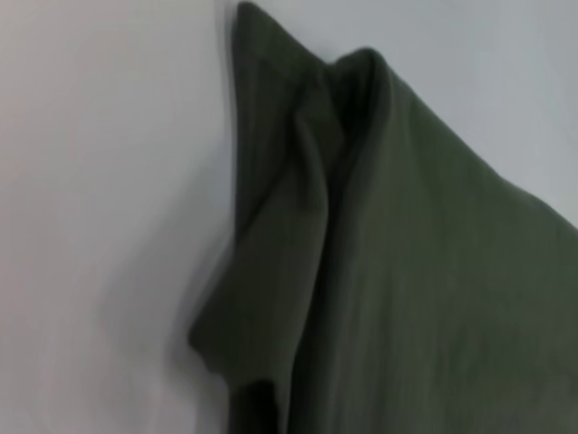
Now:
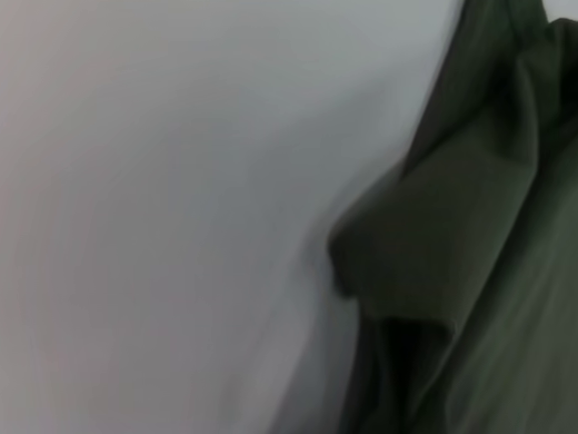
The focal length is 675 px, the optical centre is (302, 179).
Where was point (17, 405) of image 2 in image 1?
out of view
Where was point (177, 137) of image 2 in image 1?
[21, 335]
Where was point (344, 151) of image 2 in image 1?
[172, 264]
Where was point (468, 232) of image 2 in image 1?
[282, 285]
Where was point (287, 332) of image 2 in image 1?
[178, 418]
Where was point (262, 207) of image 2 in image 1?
[116, 343]
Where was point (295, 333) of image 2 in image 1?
[186, 415]
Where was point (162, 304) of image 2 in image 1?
out of view
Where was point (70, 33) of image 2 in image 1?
out of view
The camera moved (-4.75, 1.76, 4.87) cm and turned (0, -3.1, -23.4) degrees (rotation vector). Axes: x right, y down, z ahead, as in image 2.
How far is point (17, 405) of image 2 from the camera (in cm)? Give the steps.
Same point in image 1: out of view, so can't triangulate
Estimated depth: about 10.6 cm
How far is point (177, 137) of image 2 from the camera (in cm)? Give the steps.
Same point in image 1: (21, 335)
Lens distortion: small
With the camera's turn undone = (21, 335) rotated by (0, 3.1, 23.4) degrees = (24, 217)
Parallax in x = 24 - 177 = -153 px
Pixels from centre = 24 - 302 = -278 px
Depth = (focal length * move right - pixels from centre * move ahead) / parallax = (675 * (-4.75) - (-278) * 4.87) / (-153) = (-3206.25 - (-1353.86)) / (-153) = -1852.39 / (-153) = 12.1 cm
